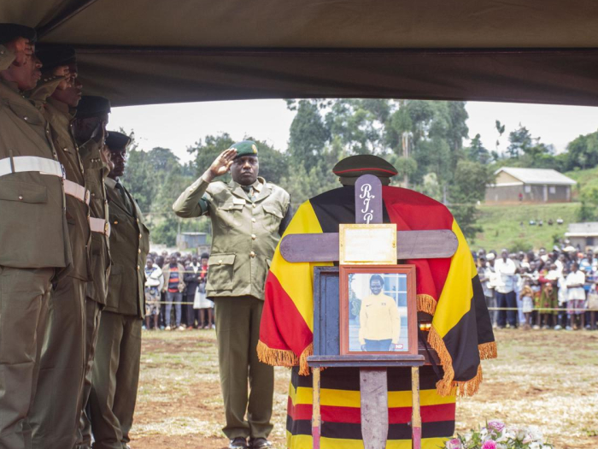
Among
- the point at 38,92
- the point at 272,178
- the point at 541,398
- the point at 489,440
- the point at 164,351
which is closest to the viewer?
the point at 489,440

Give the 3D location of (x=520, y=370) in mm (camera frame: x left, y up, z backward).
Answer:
(-3075, -2029, -11993)

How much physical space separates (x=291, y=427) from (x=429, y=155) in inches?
2220

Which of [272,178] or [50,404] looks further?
[272,178]

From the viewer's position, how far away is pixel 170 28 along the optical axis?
216 inches

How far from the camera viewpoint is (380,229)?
3.85 metres

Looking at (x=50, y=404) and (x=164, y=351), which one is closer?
(x=50, y=404)

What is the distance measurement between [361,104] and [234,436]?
5805 centimetres

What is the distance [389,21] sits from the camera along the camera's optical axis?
5.41 meters

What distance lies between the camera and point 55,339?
15.7 feet

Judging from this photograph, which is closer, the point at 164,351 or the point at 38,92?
the point at 38,92

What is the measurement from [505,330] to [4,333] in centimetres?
1773

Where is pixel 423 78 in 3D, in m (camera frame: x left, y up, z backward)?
(-0.90, 1.06, -6.31)

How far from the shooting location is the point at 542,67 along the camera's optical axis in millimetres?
6047

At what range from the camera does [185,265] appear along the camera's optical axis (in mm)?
23850

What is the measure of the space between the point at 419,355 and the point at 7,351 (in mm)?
1866

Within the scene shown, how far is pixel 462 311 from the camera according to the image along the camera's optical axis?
3888 mm

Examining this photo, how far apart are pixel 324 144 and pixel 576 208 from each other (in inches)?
701

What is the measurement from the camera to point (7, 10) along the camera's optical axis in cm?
484

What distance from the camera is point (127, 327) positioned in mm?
5918

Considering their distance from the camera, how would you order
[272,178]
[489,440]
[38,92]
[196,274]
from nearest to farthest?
[489,440], [38,92], [196,274], [272,178]

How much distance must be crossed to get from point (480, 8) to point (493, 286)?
1722 centimetres

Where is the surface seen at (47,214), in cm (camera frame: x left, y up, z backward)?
(120, 5, -429)
